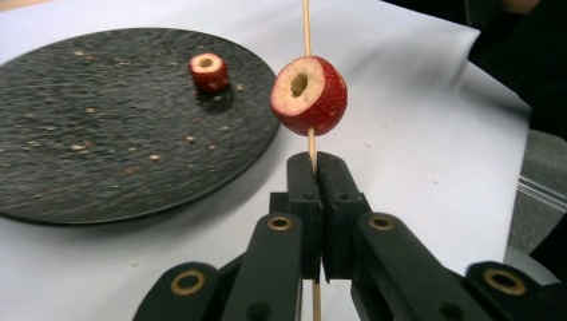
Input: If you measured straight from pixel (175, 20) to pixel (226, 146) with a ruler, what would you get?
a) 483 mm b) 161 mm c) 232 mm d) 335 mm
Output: c)
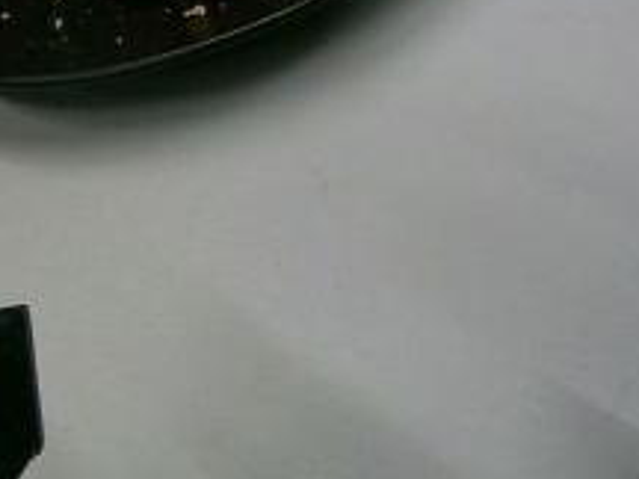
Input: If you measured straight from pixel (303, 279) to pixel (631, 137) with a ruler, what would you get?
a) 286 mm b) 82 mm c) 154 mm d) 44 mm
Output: b)
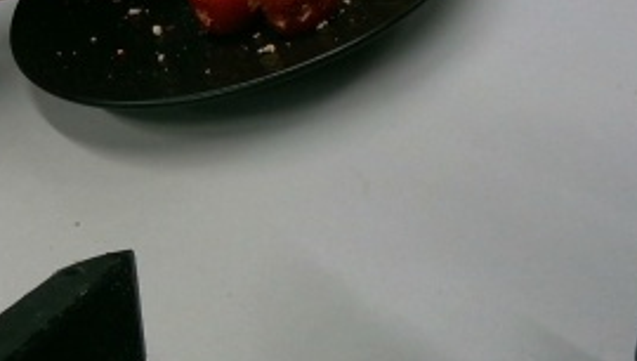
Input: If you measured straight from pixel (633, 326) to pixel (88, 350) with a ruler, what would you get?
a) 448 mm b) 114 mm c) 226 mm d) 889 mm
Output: b)
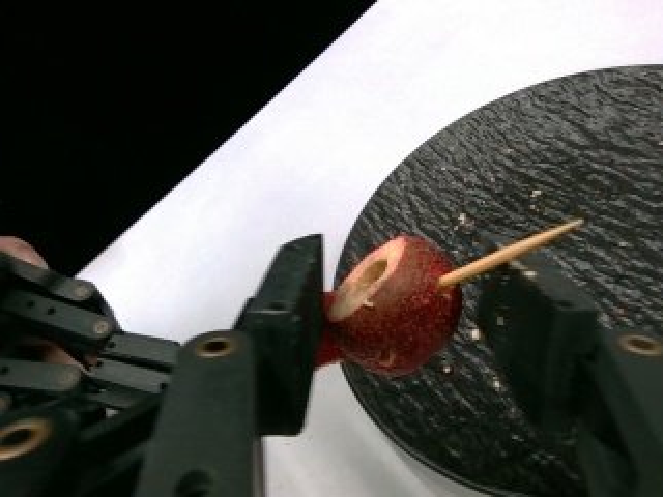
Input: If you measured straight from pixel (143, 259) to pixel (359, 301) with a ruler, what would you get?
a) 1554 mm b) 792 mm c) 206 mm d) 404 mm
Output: d)
